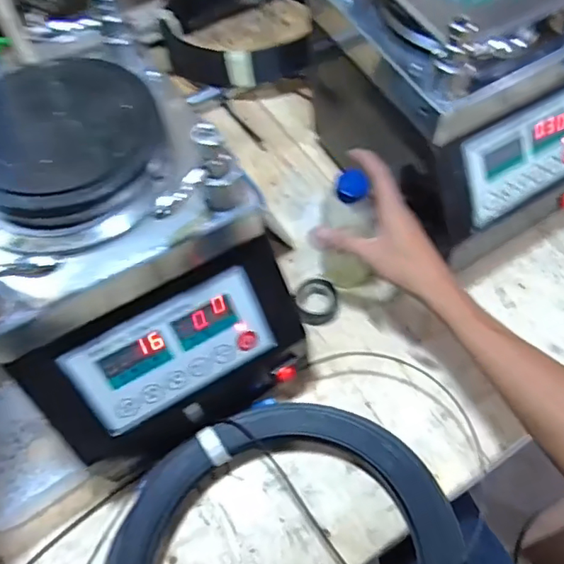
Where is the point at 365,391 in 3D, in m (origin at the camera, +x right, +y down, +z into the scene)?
(0.093, 0.121, 0.586)

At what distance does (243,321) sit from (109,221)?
13.4 centimetres

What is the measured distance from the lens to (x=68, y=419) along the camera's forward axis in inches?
17.89

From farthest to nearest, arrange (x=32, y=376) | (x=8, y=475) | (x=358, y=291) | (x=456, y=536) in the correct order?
(x=358, y=291)
(x=8, y=475)
(x=456, y=536)
(x=32, y=376)

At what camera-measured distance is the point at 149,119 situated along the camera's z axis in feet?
1.45

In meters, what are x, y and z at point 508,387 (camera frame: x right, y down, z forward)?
(0.189, 0.088, 0.430)

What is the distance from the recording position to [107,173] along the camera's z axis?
0.42 metres

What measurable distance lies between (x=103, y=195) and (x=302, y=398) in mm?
293

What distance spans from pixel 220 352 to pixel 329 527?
208 millimetres

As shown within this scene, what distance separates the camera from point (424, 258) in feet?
1.62

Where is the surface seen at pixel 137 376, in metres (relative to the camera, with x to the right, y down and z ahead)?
(-0.114, 0.078, 0.460)

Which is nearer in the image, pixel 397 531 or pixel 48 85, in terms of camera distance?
pixel 48 85

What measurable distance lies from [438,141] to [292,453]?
0.34 meters

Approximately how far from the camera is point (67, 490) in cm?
54.4

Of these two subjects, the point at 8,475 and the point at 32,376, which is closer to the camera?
the point at 32,376

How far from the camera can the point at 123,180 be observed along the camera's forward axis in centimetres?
42.4

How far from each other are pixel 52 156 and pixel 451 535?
45.8 cm

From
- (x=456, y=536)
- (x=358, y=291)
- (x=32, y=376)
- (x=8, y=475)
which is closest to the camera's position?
(x=32, y=376)

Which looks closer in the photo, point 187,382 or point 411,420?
point 187,382

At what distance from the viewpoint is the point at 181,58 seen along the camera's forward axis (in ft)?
2.67

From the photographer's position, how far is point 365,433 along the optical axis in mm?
514

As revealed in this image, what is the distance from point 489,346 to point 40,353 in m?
0.35

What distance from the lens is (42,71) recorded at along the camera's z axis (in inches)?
18.74
